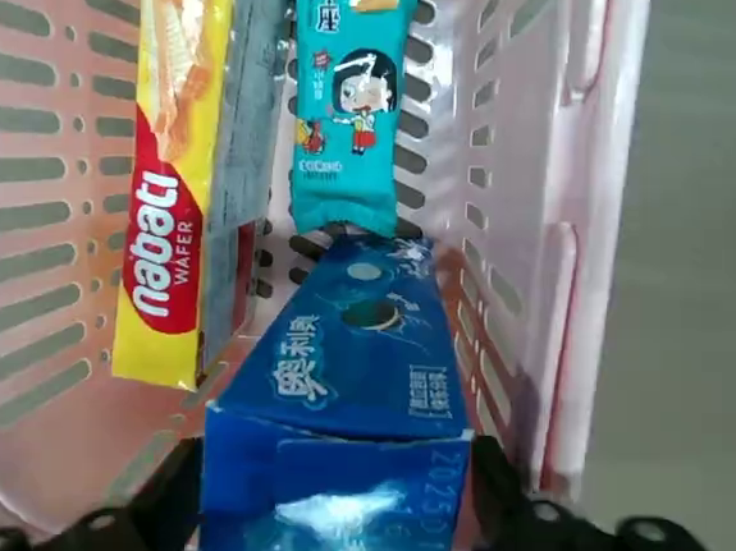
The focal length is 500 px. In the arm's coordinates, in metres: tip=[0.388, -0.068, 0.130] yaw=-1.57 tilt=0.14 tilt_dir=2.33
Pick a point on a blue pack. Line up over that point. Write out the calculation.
Blue pack: pixel (329, 512)
Spot straight below the gripper: (343, 444)
Gap right in the image ≈ 0.005 m, ignoring height (the point only appears left of the landing spot because of the viewpoint)
Gap up in the image ≈ 0.016 m, ignoring height (the point only appears below the landing spot because of the viewpoint)
Image right, in the arm's axes = (cos(yaw), sin(yaw)) = (cos(-1.57), sin(-1.57)) = (0.001, -1.000)
Image up, in the arm's axes = (-sin(yaw), cos(yaw)) = (1.000, 0.001)
Move = gap right * image right + gap up * image up = 0.005 * (0.001, -1.000) + 0.016 * (1.000, 0.001) = (0.016, -0.005) m
Goal = tip + move = (0.388, -0.068) + (0.016, -0.005) = (0.404, -0.073) m
Distance to move = sqrt(0.016^2 + (-0.005)^2) = 0.017 m
Lined up to begin with (within 0.02 m)? 0.017 < 0.02, so yes
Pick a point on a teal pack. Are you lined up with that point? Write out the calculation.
Teal pack: pixel (347, 152)
Spot straight below the gripper: (343, 444)
Gap right in the image ≈ -0.011 m
Gap up in the image ≈ 0.092 m
Image right, in the arm's axes = (cos(yaw), sin(yaw)) = (cos(-1.57), sin(-1.57)) = (0.001, -1.000)
Image up, in the arm's axes = (-sin(yaw), cos(yaw)) = (1.000, 0.001)
Move = gap right * image right + gap up * image up = -0.011 * (0.001, -1.000) + 0.092 * (1.000, 0.001) = (0.092, 0.011) m
Goal = tip + move = (0.388, -0.068) + (0.092, 0.011) = (0.480, -0.057) m
Distance to move = sqrt(0.092^2 + 0.011^2) = 0.093 m
Lined up (within 0.02 m)? 0.093 >= 0.02, so no
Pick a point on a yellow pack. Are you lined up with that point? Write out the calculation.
Yellow pack: pixel (165, 237)
Spot straight below the gripper: (343, 444)
Gap right in the image ≈ -0.069 m
Gap up in the image ≈ 0.061 m
Image right, in the arm's axes = (cos(yaw), sin(yaw)) = (cos(-1.57), sin(-1.57)) = (0.001, -1.000)
Image up, in the arm's axes = (-sin(yaw), cos(yaw)) = (1.000, 0.001)
Move = gap right * image right + gap up * image up = -0.069 * (0.001, -1.000) + 0.061 * (1.000, 0.001) = (0.061, 0.069) m
Goal = tip + move = (0.388, -0.068) + (0.061, 0.069) = (0.449, 0.001) m
Distance to move = sqrt(0.061^2 + 0.069^2) = 0.092 m
Lined up (within 0.02 m)? 0.092 >= 0.02, so no
